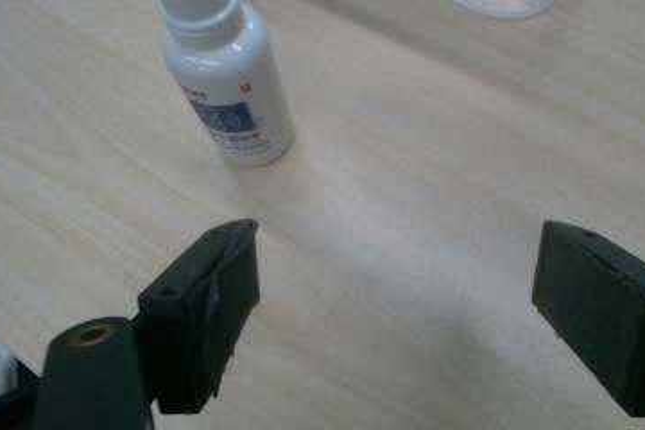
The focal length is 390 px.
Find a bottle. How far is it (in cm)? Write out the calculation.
Pixel: (226, 85)
Edge pixels: (181, 90), (274, 66)
Span in pixels = sqrt((274 - 181)^2 + (90 - 66)^2) = 96 px
Physical span: about 2.8 cm
Distance from the camera = focal length * physical span / span in pixels = 390 * 2.8 / 96 = 11.4 cm
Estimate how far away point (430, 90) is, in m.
0.16
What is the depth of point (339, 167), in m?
0.15
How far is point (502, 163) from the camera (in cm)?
15.0
